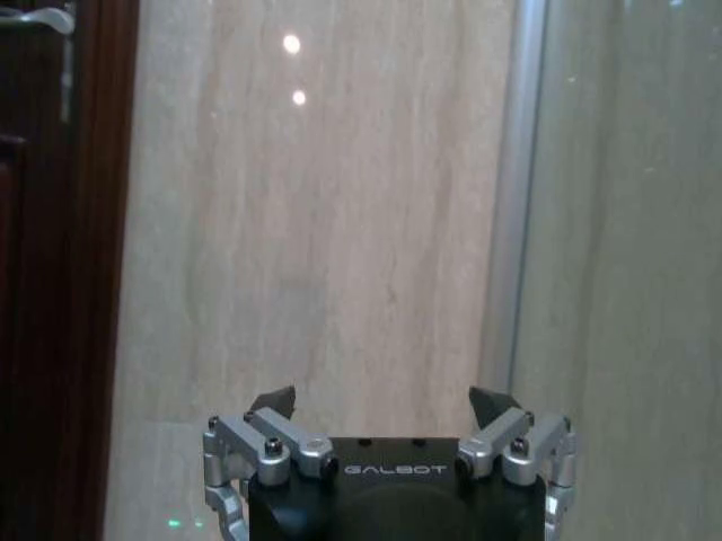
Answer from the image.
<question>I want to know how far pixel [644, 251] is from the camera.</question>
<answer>That's 58.7 cm.</answer>
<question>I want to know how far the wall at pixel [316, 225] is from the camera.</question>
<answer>That's 51.0 cm.</answer>
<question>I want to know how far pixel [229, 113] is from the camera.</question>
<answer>That's 48.7 cm.</answer>
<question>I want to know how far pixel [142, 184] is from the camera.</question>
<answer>That's 47.4 cm.</answer>
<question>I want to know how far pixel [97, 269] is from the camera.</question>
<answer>That's 45.0 cm.</answer>
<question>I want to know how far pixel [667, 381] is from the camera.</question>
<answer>That's 61.2 cm.</answer>
